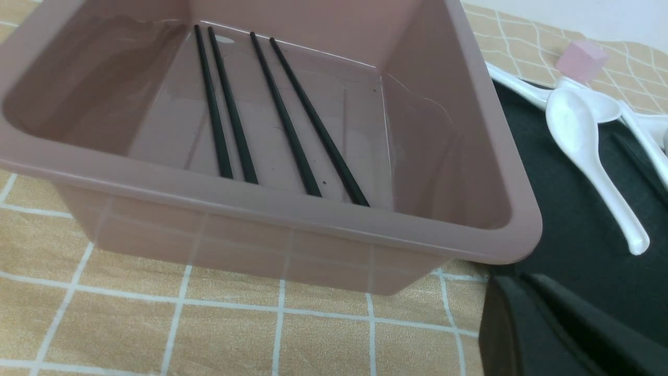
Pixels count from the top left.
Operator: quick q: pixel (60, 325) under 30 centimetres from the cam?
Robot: Yes.
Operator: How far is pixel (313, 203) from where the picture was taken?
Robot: It's 17.3 centimetres away.
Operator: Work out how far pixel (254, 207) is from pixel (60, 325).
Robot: Just about 10.9 centimetres.
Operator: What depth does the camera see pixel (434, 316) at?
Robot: Approximately 26.1 centimetres.
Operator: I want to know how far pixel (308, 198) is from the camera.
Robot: That's 17.4 centimetres.
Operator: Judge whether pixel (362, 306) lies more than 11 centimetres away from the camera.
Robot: Yes.
